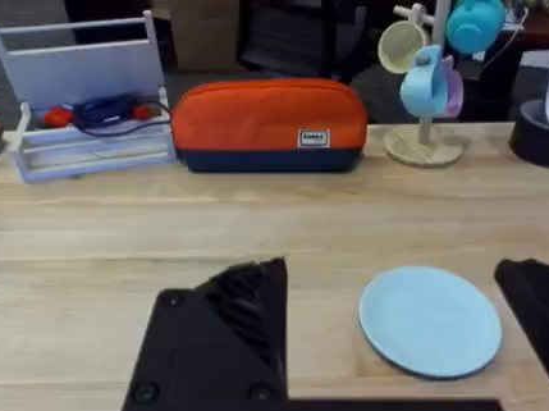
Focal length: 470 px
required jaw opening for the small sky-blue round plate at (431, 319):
4.6 in
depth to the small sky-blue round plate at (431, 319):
15.3 in
